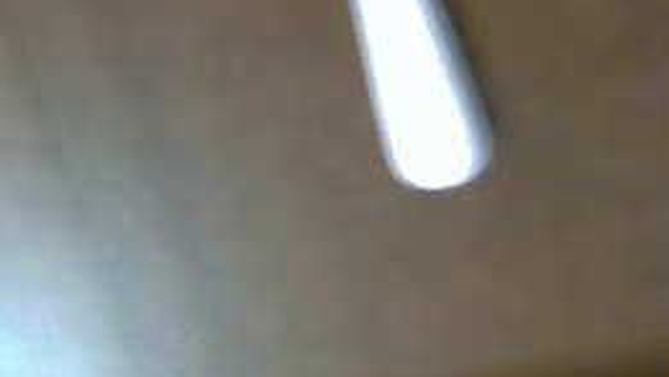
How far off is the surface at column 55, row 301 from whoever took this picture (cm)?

24.0 cm.

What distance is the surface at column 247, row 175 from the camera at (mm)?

224 mm.

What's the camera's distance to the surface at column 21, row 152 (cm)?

21.3 cm.

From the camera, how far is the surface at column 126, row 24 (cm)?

19.8 cm.

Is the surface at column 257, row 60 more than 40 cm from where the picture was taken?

No.

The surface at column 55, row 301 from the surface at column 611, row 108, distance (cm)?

16.4 cm.

